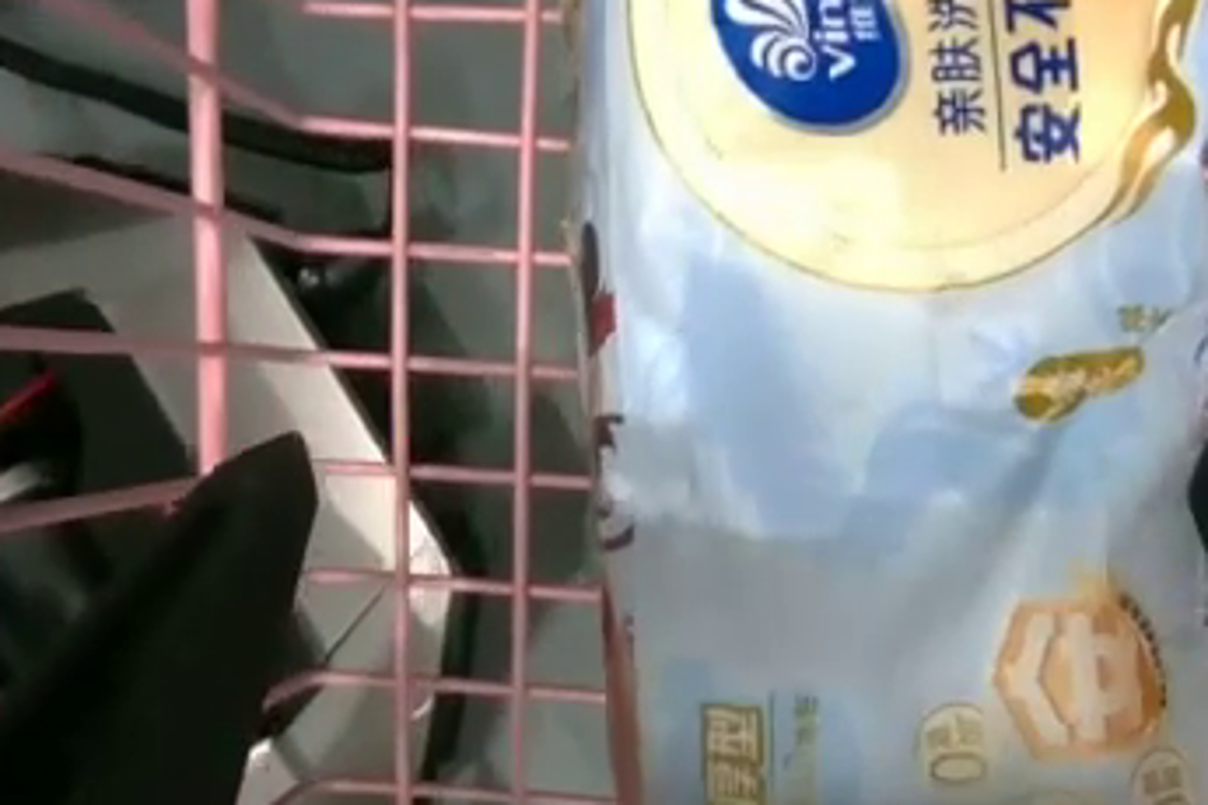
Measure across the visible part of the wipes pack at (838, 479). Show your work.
Real size ≈ 7.1 cm
Edges: (596, 479), (1188, 479)
Size in the image = 1188 - 596 = 592 px
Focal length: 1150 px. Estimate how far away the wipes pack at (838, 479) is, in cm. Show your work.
Depth = focal length × real size / size in the image = 1150 × 7.1 / 592 = 13.8 cm
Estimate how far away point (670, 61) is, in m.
0.132
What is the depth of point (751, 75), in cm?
13.2
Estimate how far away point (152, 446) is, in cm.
66.5
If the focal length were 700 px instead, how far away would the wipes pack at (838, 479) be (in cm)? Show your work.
Depth = focal length × real size / size in the image = 700 × 7.1 / 592 = 8.4 cm
